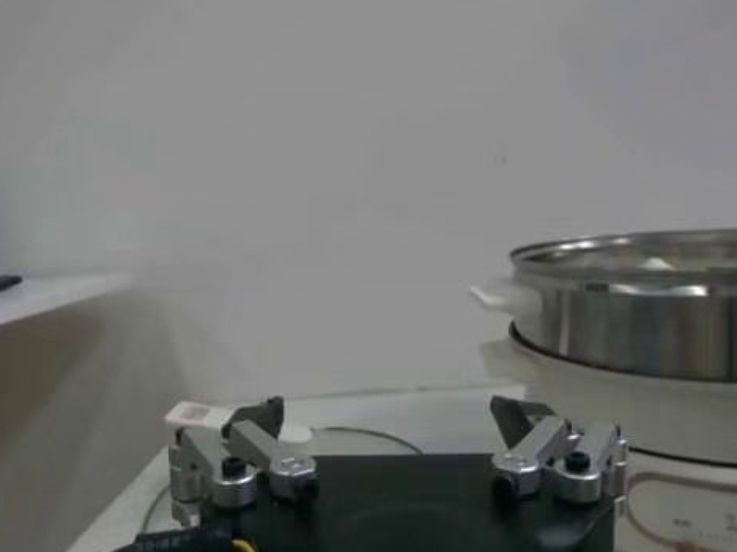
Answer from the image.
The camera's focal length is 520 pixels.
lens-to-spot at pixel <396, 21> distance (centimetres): 67.6
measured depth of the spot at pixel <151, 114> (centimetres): 70.0
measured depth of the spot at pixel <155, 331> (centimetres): 75.1
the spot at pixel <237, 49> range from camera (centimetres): 68.5
